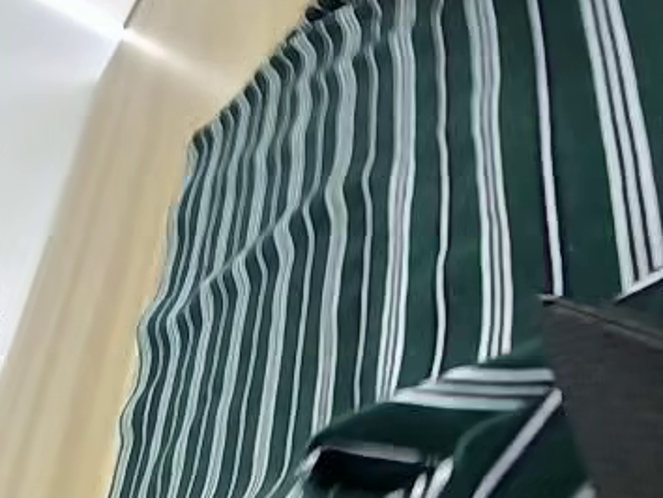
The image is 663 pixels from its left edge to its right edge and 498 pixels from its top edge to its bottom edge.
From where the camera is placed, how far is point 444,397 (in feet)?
0.46

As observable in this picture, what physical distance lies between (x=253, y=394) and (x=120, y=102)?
53.3 centimetres

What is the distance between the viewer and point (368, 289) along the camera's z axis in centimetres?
20.5

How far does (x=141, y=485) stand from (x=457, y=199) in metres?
0.22

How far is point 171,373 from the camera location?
0.989ft

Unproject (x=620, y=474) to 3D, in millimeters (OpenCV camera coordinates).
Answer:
(34, 27, 75)

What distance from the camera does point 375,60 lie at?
9.81 inches

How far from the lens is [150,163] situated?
47.4 centimetres

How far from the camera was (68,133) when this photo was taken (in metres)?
0.80

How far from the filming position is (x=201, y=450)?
0.25 m

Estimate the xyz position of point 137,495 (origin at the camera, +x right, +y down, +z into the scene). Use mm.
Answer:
(-100, 128, 283)

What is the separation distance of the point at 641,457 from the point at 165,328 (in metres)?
0.28

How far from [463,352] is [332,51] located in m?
0.18

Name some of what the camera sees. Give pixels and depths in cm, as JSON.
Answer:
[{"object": "striped cloth", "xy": [469, 186], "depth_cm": 18.7}]

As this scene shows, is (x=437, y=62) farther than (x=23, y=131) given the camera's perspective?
No

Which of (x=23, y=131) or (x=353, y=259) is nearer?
(x=353, y=259)

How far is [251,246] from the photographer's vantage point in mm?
277

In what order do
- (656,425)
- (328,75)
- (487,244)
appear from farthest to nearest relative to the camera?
(328,75), (487,244), (656,425)
